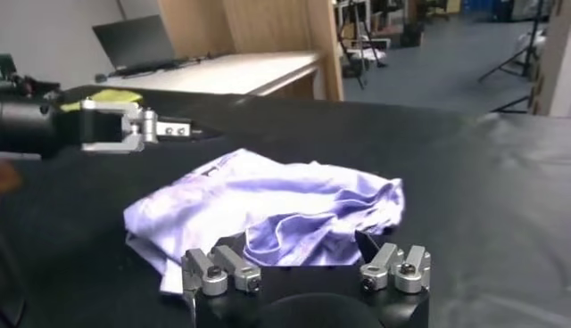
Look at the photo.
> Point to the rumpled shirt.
277,205
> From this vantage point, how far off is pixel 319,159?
17.8 in
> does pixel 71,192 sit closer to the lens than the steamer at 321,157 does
I don't see the steamer anywhere in the frame.
